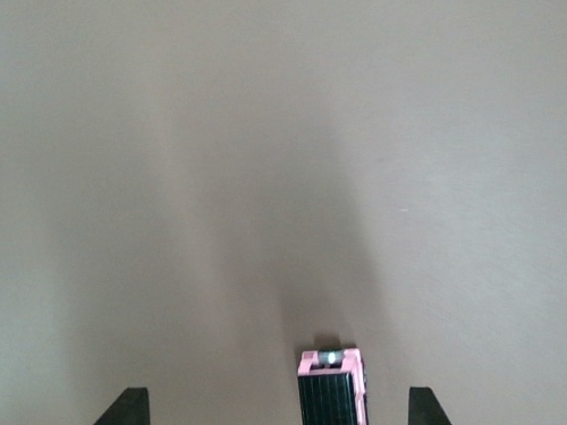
Q: Is it the case that the point at (222, 86) is closer to the camera than the point at (477, 78)? Write 1 for yes and 0 for no.
A: 0
Q: In this picture, how far from the camera is the pink jeep toy near (335, 423)?
A: 31.4 cm
Q: Estimate the distance from the camera to the point at (438, 68).
A: 35.3 cm
Q: Could you work out the distance between the pink jeep toy near (335, 423) and the point at (143, 151)?
A: 28.7 cm
Q: Estimate depth: the point at (26, 173).
A: 44.4 cm
